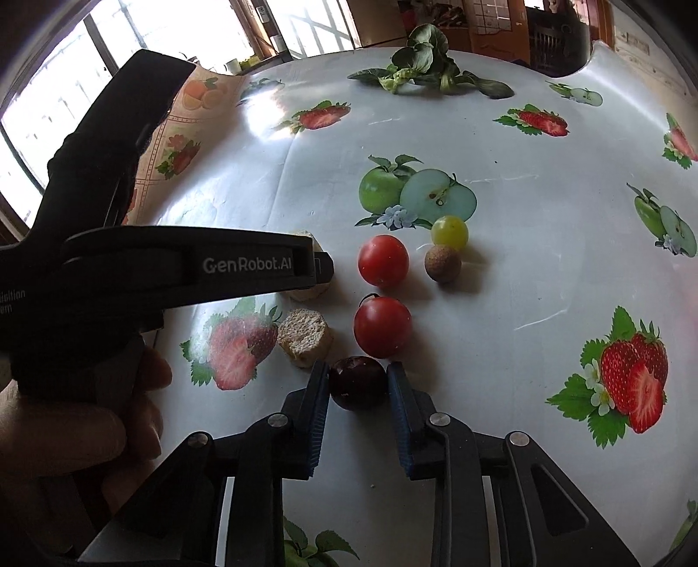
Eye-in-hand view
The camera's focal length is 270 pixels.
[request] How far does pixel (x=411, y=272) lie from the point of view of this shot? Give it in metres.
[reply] Approximately 0.162 m.
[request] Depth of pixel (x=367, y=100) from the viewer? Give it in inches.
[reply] Depth: 10.2 in.
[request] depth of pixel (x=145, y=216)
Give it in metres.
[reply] Its depth is about 0.326 m.
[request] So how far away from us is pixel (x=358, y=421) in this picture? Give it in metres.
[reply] Roughly 0.124 m.
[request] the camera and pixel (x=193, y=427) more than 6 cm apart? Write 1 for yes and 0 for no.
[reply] 1
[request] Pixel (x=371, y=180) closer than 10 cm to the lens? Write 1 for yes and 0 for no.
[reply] 0
